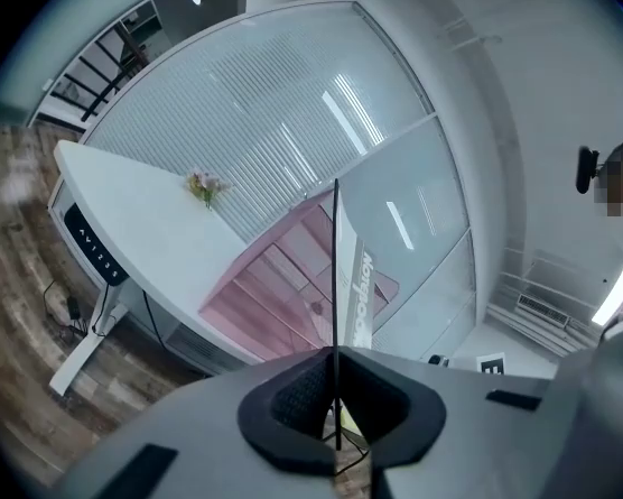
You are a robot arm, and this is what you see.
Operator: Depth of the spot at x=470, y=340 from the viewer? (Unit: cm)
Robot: Around 174.5 centimeters.
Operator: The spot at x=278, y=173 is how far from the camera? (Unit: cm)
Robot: Maybe 74.9 centimeters.
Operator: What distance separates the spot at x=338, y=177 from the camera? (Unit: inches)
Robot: About 32.0 inches.
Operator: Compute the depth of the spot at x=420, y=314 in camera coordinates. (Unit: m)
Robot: Its depth is about 1.264 meters.
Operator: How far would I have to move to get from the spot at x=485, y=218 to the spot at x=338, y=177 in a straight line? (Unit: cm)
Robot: My estimate is 166.9 centimeters.
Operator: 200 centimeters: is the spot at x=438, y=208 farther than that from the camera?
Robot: No.
